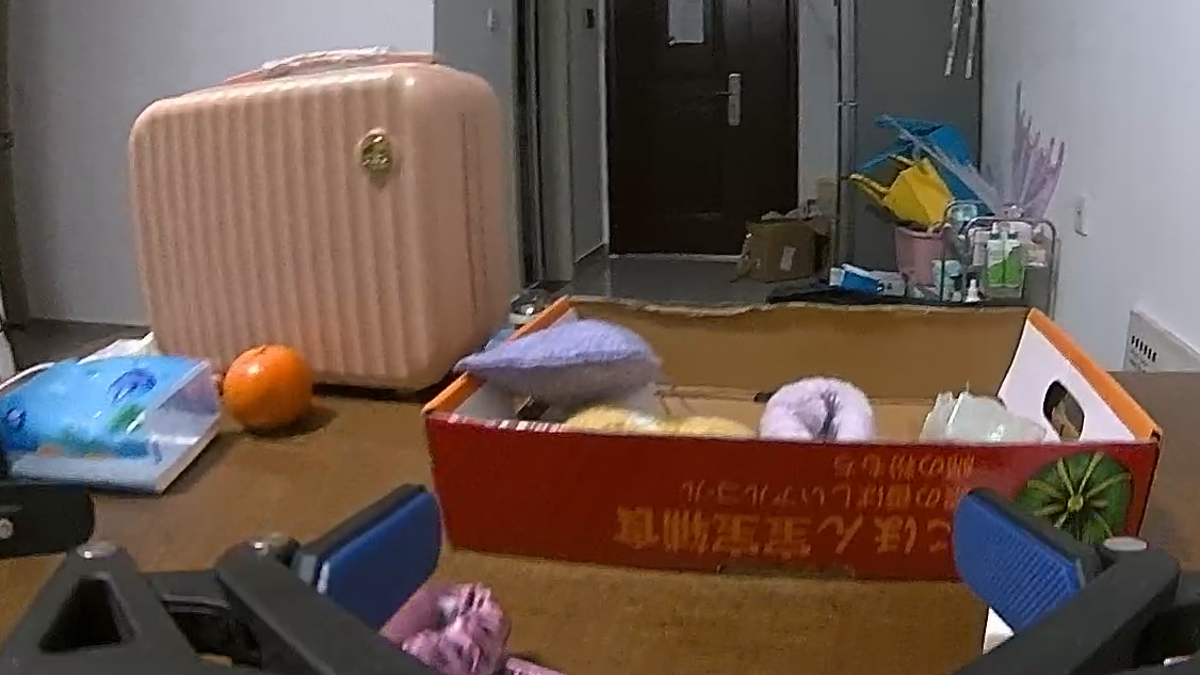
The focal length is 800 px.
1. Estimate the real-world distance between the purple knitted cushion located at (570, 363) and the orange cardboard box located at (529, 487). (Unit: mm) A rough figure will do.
In the real scene, the purple knitted cushion located at (570, 363) and the orange cardboard box located at (529, 487) are separated by 64 mm, point to point.
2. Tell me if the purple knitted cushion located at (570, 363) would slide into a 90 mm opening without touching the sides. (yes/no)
Yes.
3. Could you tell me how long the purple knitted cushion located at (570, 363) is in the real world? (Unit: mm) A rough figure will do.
The longest side of the purple knitted cushion located at (570, 363) is approximately 89 mm.
